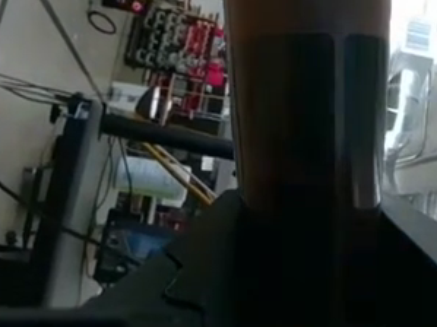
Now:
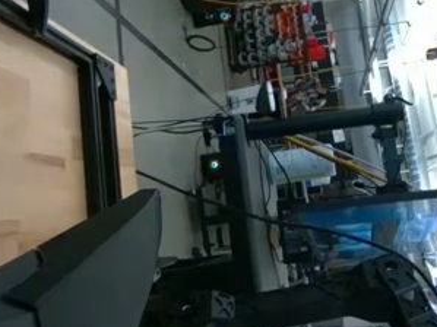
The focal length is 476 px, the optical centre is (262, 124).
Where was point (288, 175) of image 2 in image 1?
[133, 185]
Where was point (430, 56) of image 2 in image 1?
hidden
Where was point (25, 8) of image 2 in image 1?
out of view
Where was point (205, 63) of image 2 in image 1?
[99, 44]
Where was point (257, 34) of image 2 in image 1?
[164, 38]
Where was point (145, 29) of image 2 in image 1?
out of view
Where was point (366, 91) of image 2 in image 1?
hidden
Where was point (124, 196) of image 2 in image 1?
out of view
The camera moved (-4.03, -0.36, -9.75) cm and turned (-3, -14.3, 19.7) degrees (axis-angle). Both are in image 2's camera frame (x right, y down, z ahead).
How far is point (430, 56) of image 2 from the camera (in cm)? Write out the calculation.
Same point in image 1: hidden, so can't triangulate
Depth ≈ 474.0 cm
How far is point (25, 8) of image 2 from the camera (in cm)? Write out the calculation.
Same point in image 1: out of view, so can't triangulate
Depth ≈ 53.8 cm
